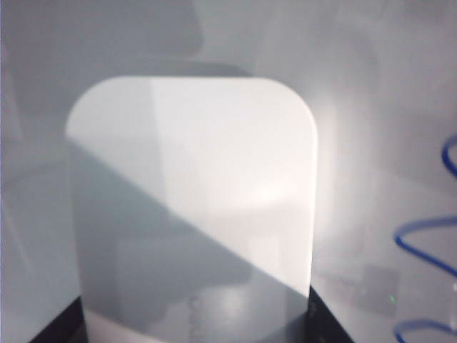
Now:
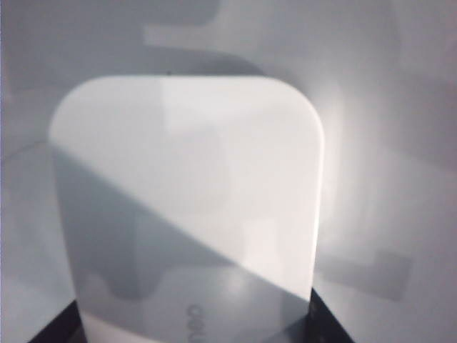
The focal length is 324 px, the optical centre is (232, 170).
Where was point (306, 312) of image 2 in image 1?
on the gripper
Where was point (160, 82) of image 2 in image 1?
moved
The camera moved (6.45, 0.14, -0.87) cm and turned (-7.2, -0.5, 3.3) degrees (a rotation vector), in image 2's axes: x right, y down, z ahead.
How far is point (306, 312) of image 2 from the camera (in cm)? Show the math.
In image 1: it moves with the camera, so can't triangulate
Depth: about 8.8 cm
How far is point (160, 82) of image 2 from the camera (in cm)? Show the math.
In image 1: it moved, so can't triangulate
Depth: about 7.5 cm
